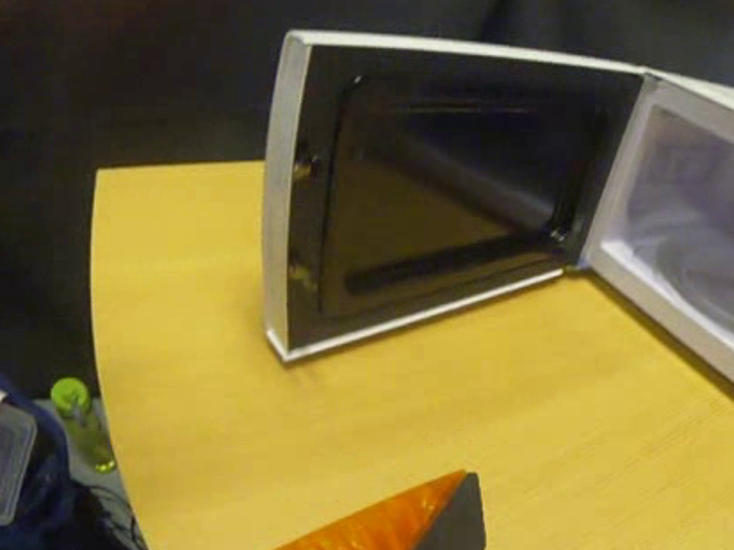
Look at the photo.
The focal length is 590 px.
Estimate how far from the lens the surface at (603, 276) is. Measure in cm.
57.2cm.
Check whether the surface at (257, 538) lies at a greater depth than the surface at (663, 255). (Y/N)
N.
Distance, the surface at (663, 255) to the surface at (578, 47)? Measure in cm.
64.7cm.
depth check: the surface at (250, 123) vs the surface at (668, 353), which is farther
The surface at (250, 123).
